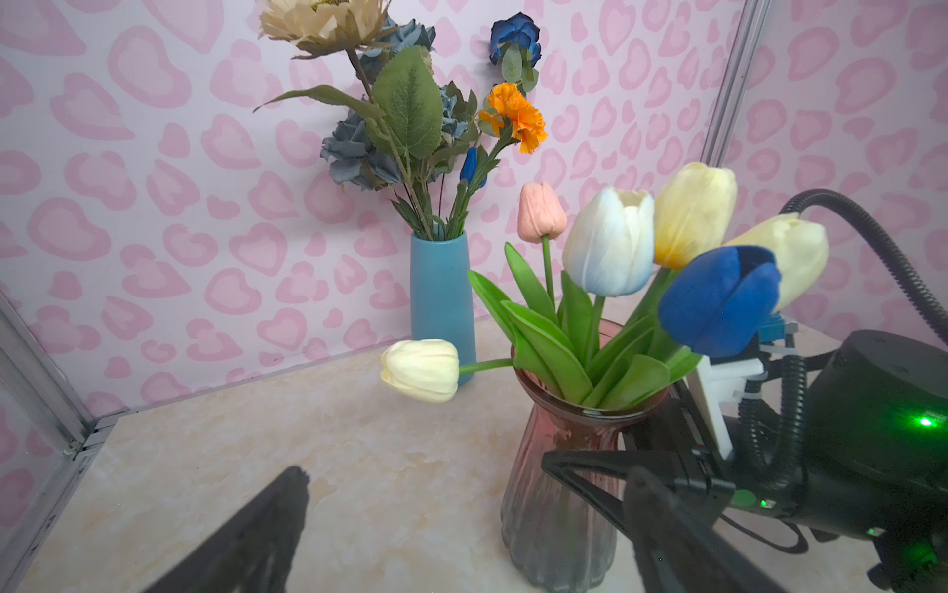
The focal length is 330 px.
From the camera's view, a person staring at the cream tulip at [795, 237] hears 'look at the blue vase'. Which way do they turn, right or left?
left
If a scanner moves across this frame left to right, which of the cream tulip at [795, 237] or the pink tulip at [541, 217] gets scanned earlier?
the pink tulip
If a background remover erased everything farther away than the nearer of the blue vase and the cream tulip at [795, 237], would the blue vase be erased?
yes
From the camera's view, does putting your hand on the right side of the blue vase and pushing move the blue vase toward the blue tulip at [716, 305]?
no
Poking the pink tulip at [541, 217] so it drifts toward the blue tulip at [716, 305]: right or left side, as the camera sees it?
left
